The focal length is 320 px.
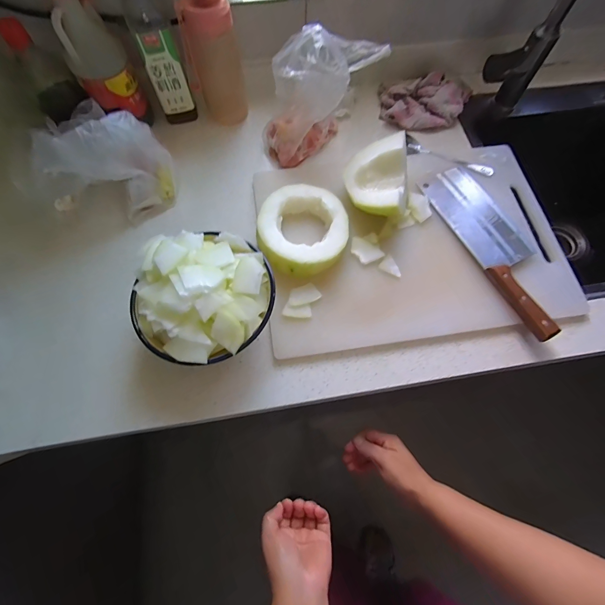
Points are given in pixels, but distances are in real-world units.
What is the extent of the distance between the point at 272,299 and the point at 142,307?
151 millimetres

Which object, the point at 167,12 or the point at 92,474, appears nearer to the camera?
the point at 167,12

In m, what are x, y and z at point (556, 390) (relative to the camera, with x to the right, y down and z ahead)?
(1.030, 0.357, 1.292)

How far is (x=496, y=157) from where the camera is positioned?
1.881 feet

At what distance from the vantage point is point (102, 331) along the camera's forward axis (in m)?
0.468

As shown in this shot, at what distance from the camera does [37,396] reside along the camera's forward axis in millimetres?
430

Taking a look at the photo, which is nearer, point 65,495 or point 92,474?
point 65,495

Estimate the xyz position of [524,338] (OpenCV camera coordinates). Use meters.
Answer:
(0.315, 0.051, 0.451)

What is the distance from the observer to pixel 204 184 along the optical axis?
55.4 centimetres

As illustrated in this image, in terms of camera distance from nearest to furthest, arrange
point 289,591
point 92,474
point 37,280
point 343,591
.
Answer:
1. point 289,591
2. point 37,280
3. point 343,591
4. point 92,474

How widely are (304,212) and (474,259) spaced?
0.883 ft

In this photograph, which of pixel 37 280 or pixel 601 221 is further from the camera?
pixel 601 221

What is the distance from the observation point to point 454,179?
0.540 meters

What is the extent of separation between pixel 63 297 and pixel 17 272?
78mm

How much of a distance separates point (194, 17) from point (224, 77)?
0.090 meters

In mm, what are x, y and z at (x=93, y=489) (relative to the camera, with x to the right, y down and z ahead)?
(-595, 532, 904)

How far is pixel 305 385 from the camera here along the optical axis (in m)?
0.428

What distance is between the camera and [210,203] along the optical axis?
53.8cm

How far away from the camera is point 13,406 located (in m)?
0.421

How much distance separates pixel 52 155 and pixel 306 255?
354 millimetres

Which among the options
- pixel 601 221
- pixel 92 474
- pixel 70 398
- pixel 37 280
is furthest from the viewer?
pixel 92 474

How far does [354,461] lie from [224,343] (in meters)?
0.275

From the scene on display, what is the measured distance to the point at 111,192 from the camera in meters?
0.519
